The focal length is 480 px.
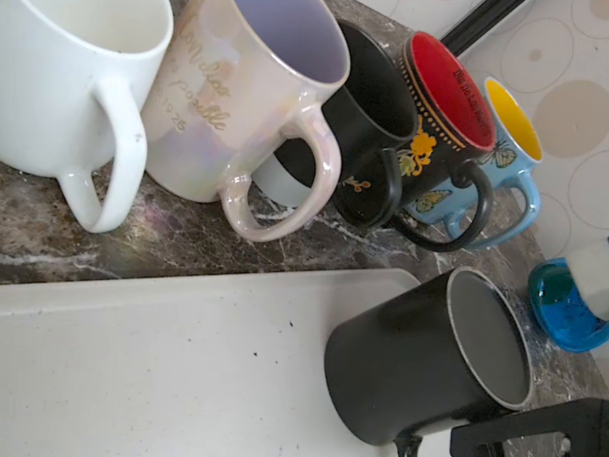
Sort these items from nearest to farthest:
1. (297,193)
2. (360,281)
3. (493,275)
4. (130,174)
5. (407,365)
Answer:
1. (130,174)
2. (407,365)
3. (297,193)
4. (360,281)
5. (493,275)

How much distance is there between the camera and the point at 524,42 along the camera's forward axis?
80.6 cm

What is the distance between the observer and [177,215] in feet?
0.971

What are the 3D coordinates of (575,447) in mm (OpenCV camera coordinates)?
(117, 90, 219)

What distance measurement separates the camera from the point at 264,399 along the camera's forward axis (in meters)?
0.275

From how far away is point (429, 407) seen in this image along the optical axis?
0.271 m

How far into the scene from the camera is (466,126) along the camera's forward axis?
1.316 ft

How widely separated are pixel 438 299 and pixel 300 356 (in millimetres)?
96

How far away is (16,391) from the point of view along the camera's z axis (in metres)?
0.190

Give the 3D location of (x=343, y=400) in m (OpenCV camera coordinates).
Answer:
(0.023, 0.102, 0.303)

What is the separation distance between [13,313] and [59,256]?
0.038 m

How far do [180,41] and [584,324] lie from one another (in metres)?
0.516

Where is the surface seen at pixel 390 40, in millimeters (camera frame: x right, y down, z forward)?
(111, -234, 675)

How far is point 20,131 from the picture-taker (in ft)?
0.689

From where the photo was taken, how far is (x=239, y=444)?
25.1cm

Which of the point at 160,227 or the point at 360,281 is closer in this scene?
the point at 160,227

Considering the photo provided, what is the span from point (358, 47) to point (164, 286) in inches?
8.20

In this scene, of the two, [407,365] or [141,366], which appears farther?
[407,365]

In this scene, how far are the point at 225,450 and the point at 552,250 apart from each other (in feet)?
2.179

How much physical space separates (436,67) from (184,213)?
0.779 ft

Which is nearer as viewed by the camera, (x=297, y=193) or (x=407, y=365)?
(x=407, y=365)

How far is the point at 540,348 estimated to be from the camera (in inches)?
22.14

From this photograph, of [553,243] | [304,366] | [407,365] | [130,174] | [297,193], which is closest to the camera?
[130,174]
